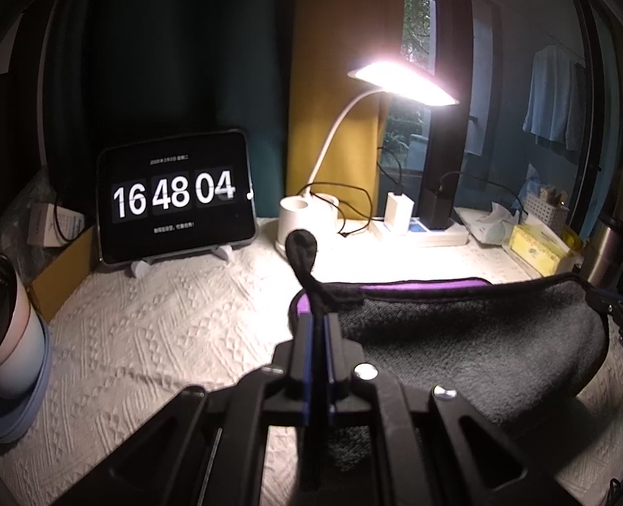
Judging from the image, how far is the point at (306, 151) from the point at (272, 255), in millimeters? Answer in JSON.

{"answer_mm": 169}

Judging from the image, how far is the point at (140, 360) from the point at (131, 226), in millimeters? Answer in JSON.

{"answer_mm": 204}

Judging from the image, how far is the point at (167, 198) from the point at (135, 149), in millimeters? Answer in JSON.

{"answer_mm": 102}

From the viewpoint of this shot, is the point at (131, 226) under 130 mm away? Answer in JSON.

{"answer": false}

